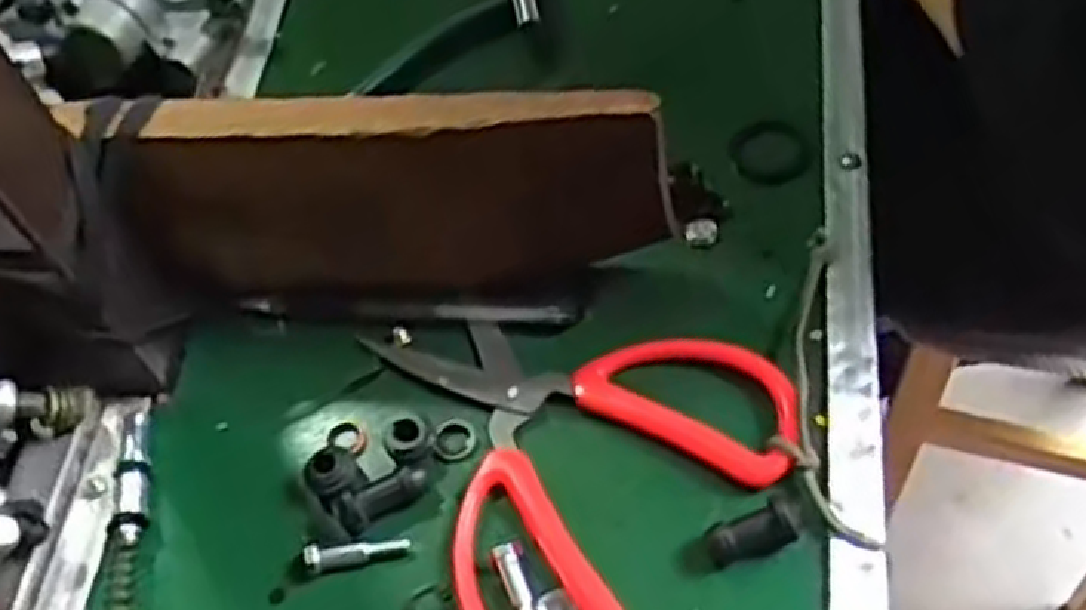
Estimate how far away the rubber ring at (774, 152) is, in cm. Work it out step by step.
Endpoints: (729, 153), (809, 153)
Actual span ≈ 3.3 cm
Span in the image = 809 − 729 = 80 px
Focal length ≈ 1150 px
Depth = focal length × actual span ÷ span in the image = 1150 × 3.3 ÷ 80 = 47.4 cm
